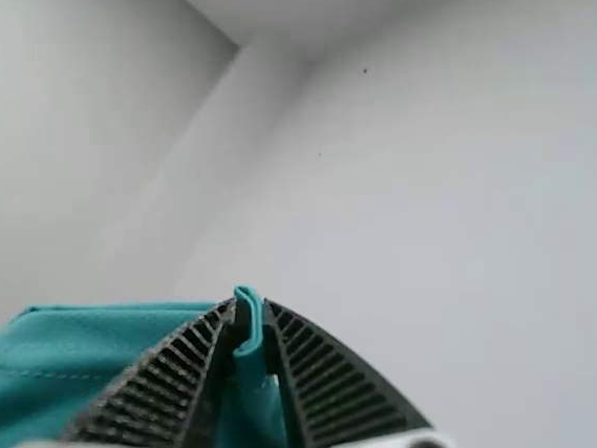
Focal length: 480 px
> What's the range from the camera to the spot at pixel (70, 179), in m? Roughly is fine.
Looks like 1.31 metres.
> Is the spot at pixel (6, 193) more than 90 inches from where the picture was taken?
No
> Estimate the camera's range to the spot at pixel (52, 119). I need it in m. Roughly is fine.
Around 1.29 metres.
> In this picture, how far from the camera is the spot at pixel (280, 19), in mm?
The camera is 1308 millimetres from the spot at pixel (280, 19).
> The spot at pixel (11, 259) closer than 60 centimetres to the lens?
No
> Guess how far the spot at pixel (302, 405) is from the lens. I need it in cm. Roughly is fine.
The spot at pixel (302, 405) sits about 9 centimetres away.
